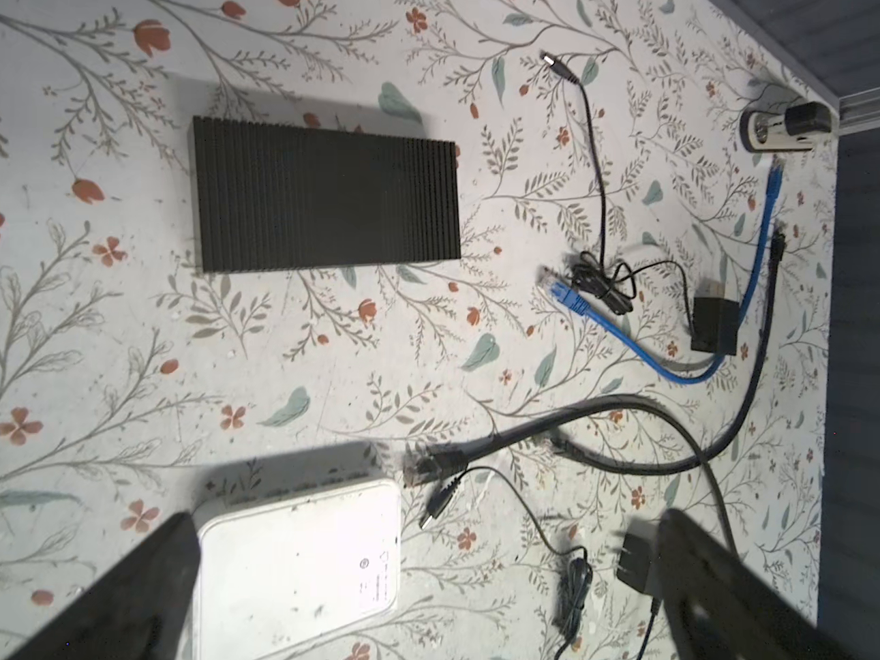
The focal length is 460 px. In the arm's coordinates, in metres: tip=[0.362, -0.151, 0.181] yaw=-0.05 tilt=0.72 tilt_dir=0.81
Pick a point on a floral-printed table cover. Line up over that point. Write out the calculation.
Floral-printed table cover: pixel (31, 386)
Where the gripper would land: (257, 398)
Error right in the picture ≈ -0.092 m
Error up in the picture ≈ 0.013 m
Picture right, in the arm's axes = (cos(yaw), sin(yaw)) = (cos(-0.05), sin(-0.05)) = (0.999, -0.050)
Picture up, in the arm's axes = (-sin(yaw), cos(yaw)) = (0.050, 0.999)
Move = error right × picture right + error up × picture up = -0.092 × (0.999, -0.050) + 0.013 × (0.050, 0.999) = (-0.091, 0.018) m
Target = tip + move = (0.362, -0.151) + (-0.091, 0.018) = (0.271, -0.133) m
Length of the move = √((-0.091)² + 0.018²) = 0.093 m
Already lined up (within 0.02 m)? 0.093 ≥ 0.02, so no
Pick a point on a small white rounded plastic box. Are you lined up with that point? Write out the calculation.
Small white rounded plastic box: pixel (299, 560)
Where the gripper would land: (257, 398)
Error right in the picture ≈ 0.018 m
Error up in the picture ≈ -0.074 m
Picture right, in the arm's axes = (cos(yaw), sin(yaw)) = (cos(-0.05), sin(-0.05)) = (0.999, -0.050)
Picture up, in the arm's axes = (-sin(yaw), cos(yaw)) = (0.050, 0.999)
Move = error right × picture right + error up × picture up = 0.018 × (0.999, -0.050) + (-0.074) × (0.050, 0.999) = (0.014, -0.075) m
Target = tip + move = (0.362, -0.151) + (0.014, -0.075) = (0.376, -0.226) m
Length of the move = √(0.014² + (-0.075)²) = 0.076 m
Lined up (within 0.02 m)? 0.076 ≥ 0.02, so no
